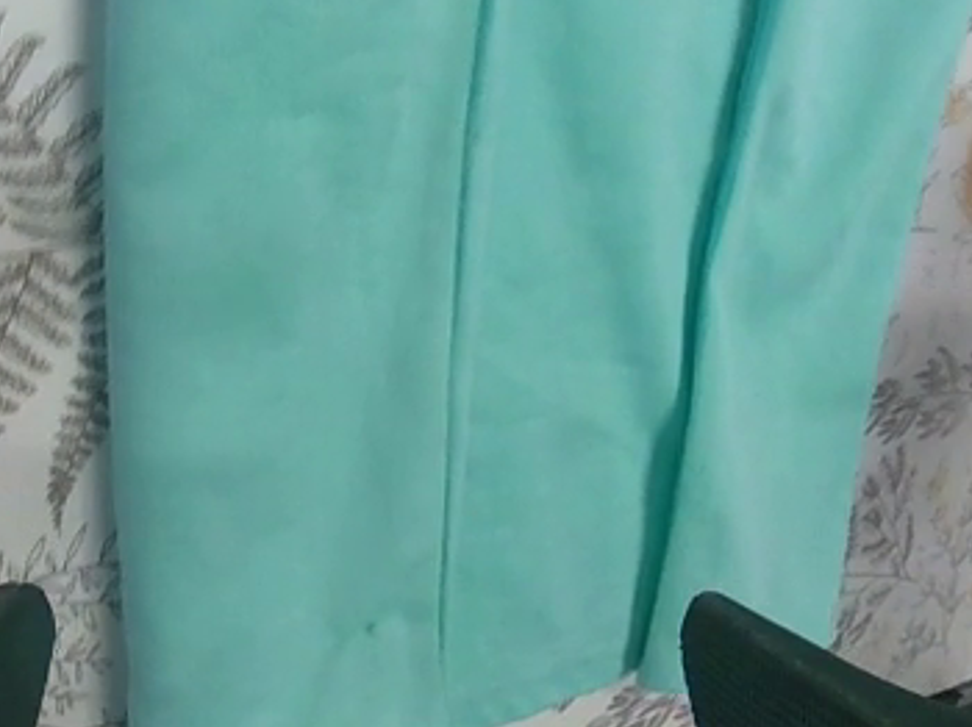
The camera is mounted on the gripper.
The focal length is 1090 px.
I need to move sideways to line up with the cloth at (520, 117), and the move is 0.03 metres to the right.
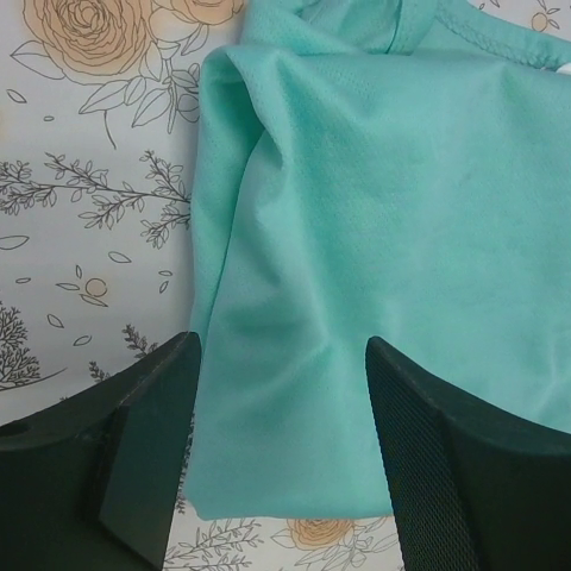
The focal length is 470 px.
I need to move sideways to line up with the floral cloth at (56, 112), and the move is 0.08 metres to the left.
